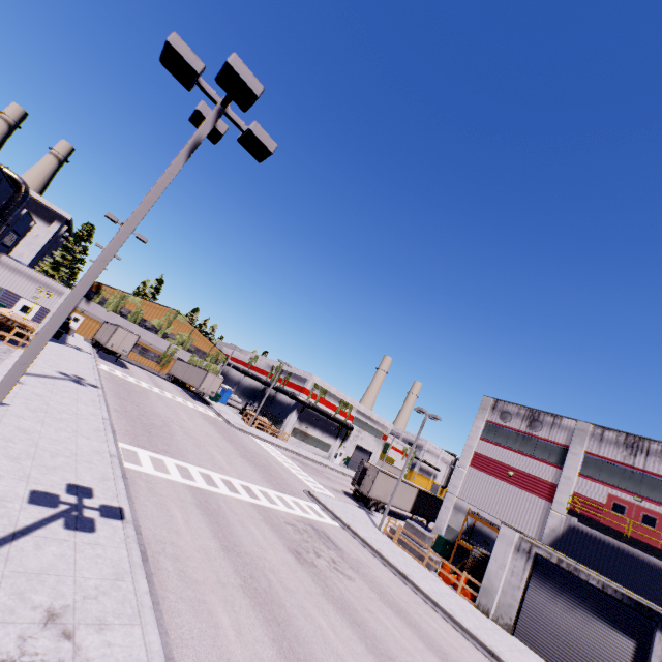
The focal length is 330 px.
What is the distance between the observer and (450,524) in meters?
29.8

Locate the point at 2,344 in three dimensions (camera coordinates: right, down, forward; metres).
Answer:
(-21.81, 0.93, 21.98)

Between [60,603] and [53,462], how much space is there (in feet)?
20.3

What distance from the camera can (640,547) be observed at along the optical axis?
64.1 feet

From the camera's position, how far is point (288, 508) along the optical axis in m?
20.1

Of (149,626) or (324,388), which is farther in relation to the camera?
(324,388)

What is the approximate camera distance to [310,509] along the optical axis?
22.5 m

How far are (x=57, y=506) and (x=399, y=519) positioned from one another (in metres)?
35.6

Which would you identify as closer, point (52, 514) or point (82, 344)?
point (52, 514)

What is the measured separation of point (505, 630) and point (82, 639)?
70.2ft

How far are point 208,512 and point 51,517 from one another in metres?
6.58

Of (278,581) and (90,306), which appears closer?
(278,581)

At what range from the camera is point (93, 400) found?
65.2 feet

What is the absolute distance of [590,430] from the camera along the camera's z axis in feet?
87.0

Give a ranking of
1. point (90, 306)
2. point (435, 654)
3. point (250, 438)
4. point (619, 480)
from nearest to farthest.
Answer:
point (435, 654) → point (619, 480) → point (250, 438) → point (90, 306)

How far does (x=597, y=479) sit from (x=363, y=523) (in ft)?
58.5

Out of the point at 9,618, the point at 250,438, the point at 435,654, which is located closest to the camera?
the point at 9,618

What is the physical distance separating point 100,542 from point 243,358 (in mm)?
66240

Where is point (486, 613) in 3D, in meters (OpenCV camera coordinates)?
(8.80, 15.99, 18.70)

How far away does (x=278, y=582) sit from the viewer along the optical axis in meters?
11.5

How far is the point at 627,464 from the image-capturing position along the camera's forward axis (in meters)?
24.1

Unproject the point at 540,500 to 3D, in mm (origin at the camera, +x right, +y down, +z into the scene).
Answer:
(16710, 13492, 26406)

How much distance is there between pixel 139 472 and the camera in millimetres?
14297
